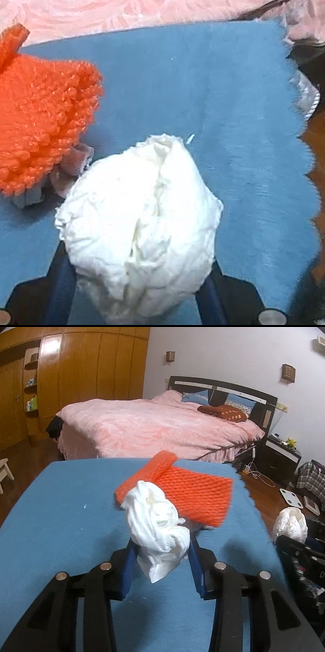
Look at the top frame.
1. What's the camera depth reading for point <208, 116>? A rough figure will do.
Looks like 11 inches.
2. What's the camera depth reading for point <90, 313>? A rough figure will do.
Looks like 7 inches.
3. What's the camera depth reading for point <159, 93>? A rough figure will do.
Looks like 13 inches.
